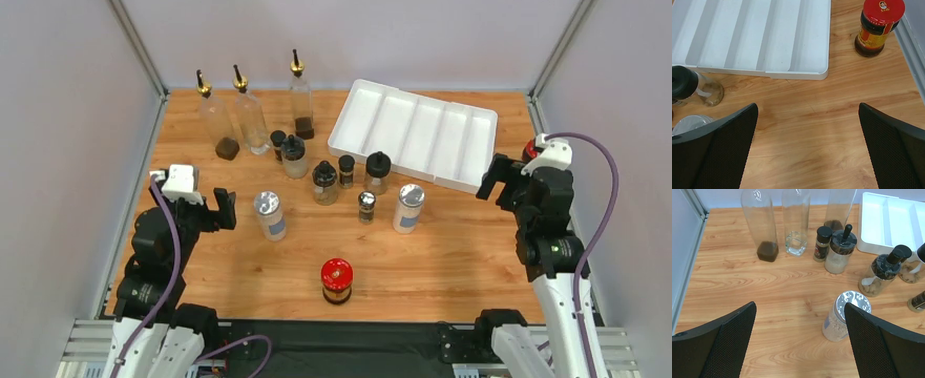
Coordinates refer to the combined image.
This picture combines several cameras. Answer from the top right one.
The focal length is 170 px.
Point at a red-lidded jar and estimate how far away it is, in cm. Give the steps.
Location: (876, 24)
Endpoints: (861, 14), (890, 31)
Span in the image = sqrt((890 - 861)^2 + (31 - 14)^2) = 34 px
Actual span: about 6.1 cm
Distance from the camera = focal length * actual span / span in the image = 170 * 6.1 / 34 = 30.5 cm
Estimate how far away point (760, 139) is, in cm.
36.7
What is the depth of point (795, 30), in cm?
42.1
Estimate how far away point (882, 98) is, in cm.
36.3
